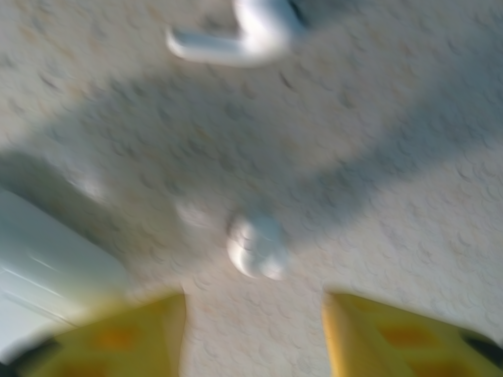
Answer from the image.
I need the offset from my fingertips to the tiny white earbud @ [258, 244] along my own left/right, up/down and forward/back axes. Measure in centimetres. Right by 0.1 cm, up by 1.2 cm and forward by 1.5 cm
